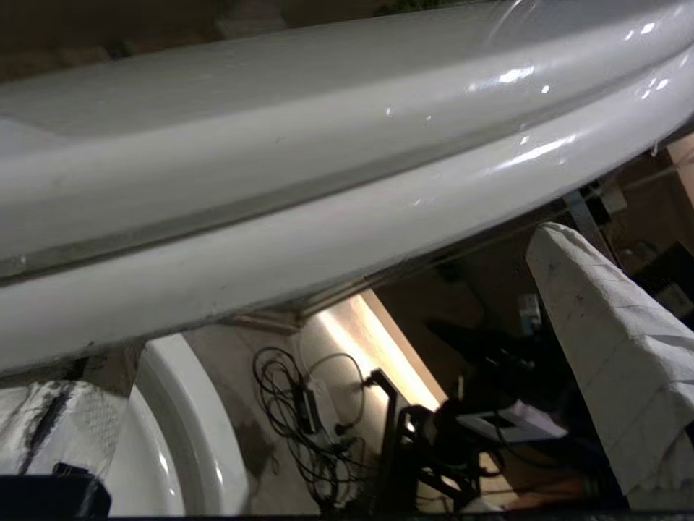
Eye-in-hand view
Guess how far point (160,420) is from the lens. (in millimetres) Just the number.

424

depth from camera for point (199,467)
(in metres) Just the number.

0.410

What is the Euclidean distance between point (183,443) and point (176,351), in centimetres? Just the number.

8.5

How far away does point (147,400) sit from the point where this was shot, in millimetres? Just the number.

422

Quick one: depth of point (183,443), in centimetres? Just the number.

41.8

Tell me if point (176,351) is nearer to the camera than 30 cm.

no

